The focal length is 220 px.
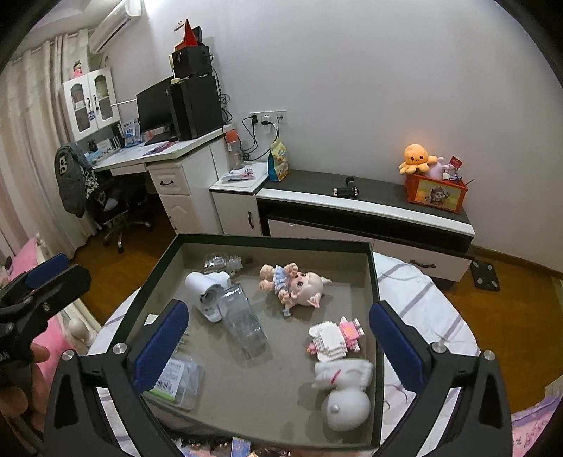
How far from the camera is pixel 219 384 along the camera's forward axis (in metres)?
0.187

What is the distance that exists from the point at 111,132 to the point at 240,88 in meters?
1.687

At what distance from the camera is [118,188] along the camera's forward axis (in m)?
1.401

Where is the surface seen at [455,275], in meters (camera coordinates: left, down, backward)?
(-0.966, 0.186, -0.867)

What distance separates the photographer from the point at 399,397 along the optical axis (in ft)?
0.496

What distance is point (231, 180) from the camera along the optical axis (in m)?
1.202

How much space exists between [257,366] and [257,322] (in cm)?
5.1

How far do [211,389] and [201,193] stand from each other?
43.40 inches

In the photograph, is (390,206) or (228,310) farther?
(390,206)

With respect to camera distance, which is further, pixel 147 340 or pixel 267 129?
pixel 267 129

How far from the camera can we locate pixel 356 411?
122mm

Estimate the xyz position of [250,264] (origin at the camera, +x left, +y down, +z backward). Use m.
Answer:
(0.038, 0.034, -0.306)

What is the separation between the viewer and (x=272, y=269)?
0.259m

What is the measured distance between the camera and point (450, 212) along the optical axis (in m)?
0.841

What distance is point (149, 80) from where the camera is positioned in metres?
1.183

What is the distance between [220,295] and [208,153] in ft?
3.619

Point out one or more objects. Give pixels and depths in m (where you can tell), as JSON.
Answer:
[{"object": "striped sheet", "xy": [415, 302], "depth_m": 0.232}, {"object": "white cylinder", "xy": [208, 295], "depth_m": 0.235}, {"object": "teal-lidded clear case", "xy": [243, 322]}, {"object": "doll", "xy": [295, 285], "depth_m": 0.240}, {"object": "orange box", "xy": [436, 193], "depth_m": 0.838}, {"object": "dark-rimmed tray", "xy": [274, 241], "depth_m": 0.281}]

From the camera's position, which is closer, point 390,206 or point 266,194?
point 390,206
